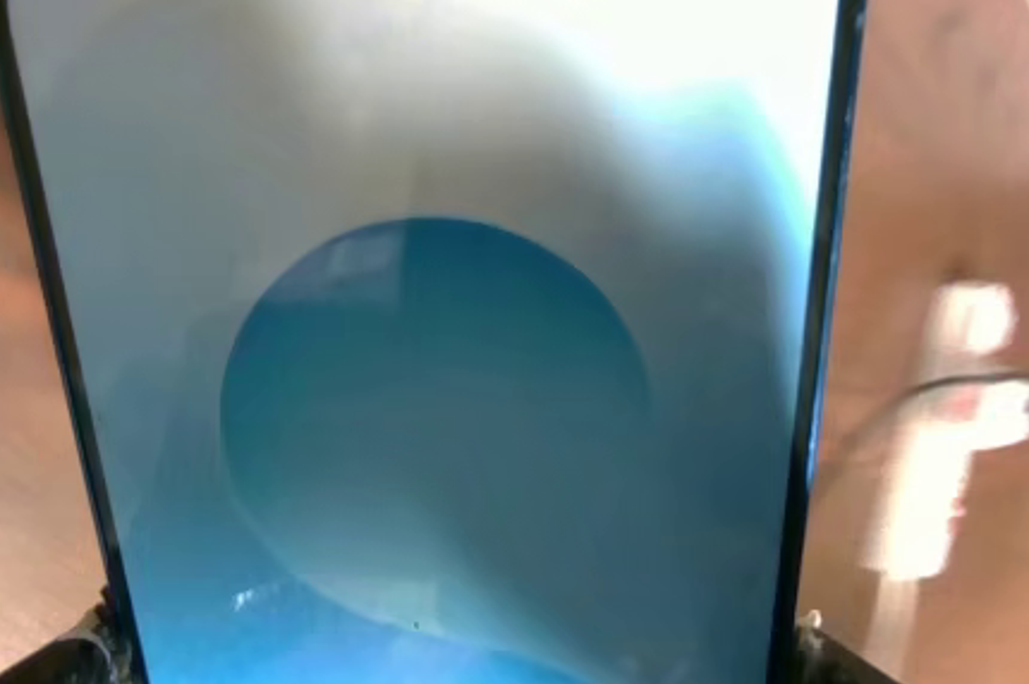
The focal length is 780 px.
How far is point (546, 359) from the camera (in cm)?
8.0
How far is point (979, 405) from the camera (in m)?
0.507
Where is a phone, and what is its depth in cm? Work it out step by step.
Pixel: (436, 190)
Endpoints: (68, 392), (817, 392)
Size in pixels = 817 - 68 = 749 px
Physical size ≈ 7.8 cm
Depth = focal length · physical size / size in pixels = 780 · 7.8 / 749 = 8.1 cm
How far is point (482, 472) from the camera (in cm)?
8.5
